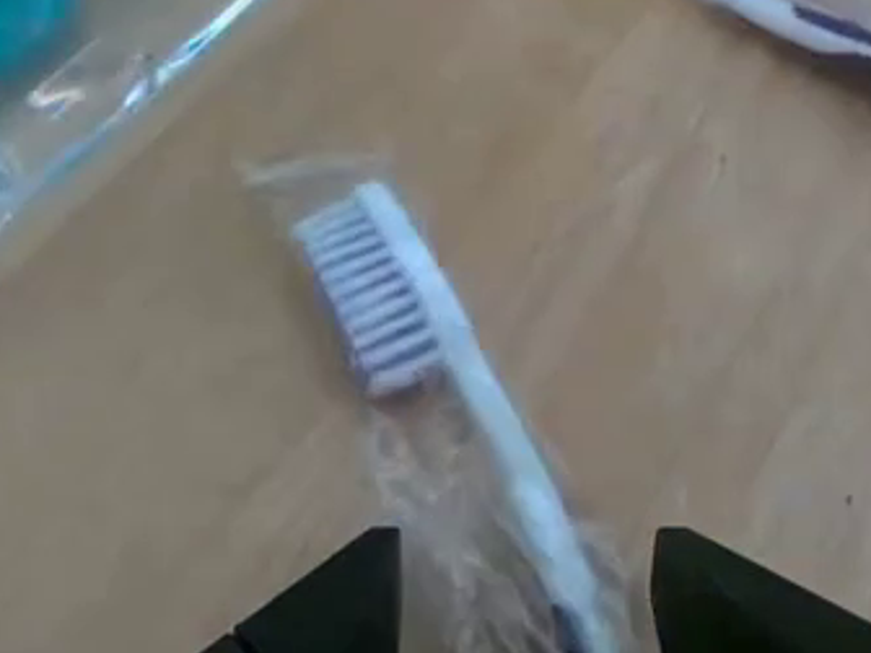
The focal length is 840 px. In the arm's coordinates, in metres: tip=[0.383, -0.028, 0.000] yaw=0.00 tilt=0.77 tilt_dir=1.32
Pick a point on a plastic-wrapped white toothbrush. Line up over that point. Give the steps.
Plastic-wrapped white toothbrush: pixel (501, 519)
Going straight down, the gripper lands at: (513, 563)
Offset right in the picture ≈ -0.002 m
Offset up in the picture ≈ 0.006 m
Picture right, in the arm's axes = (cos(yaw), sin(yaw)) = (cos(0.00), sin(0.00)) = (1.000, 0.000)
Picture up, in the arm's axes = (-sin(yaw), cos(yaw)) = (0.000, 1.000)
Move = offset right × picture right + offset up × picture up = -0.002 × (1.000, 0.000) + 0.006 × (0.000, 1.000) = (-0.002, 0.006) m
Goal = tip + move = (0.383, -0.028) + (-0.002, 0.006) = (0.381, -0.022) m
Length of the move = √((-0.002)² + 0.006²) = 0.006 m
Lined up to begin with (within 0.02 m)? 0.006 < 0.02, so yes
